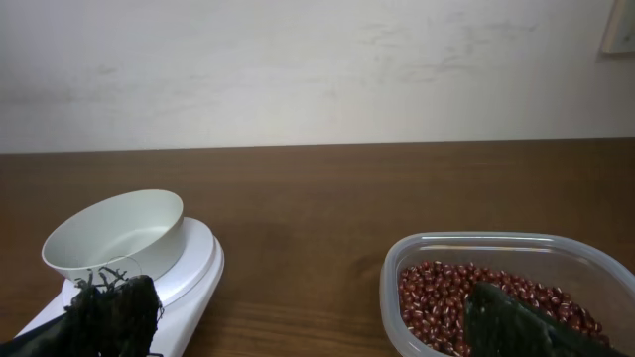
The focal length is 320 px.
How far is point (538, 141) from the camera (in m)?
0.562
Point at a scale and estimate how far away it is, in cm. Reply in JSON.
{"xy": [186, 286], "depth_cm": 29.6}
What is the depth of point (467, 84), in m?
0.544
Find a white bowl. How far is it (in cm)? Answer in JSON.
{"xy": [122, 236], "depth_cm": 35.2}
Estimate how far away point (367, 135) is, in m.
0.617
